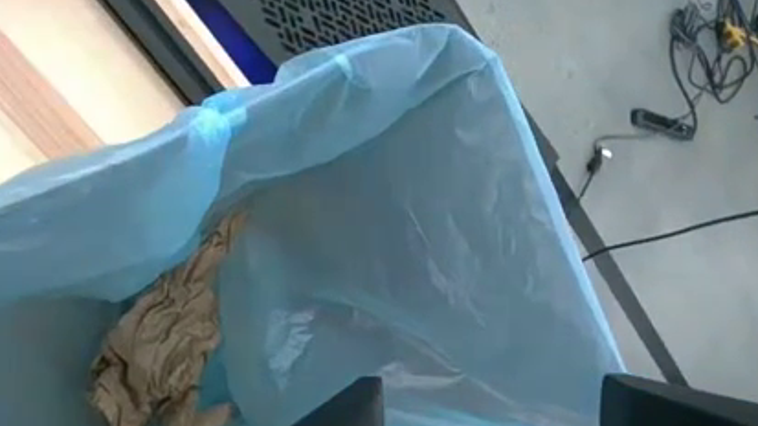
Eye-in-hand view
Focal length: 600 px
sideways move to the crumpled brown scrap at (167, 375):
left 0.14 meters
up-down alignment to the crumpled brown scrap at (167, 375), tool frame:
down 0.08 meters
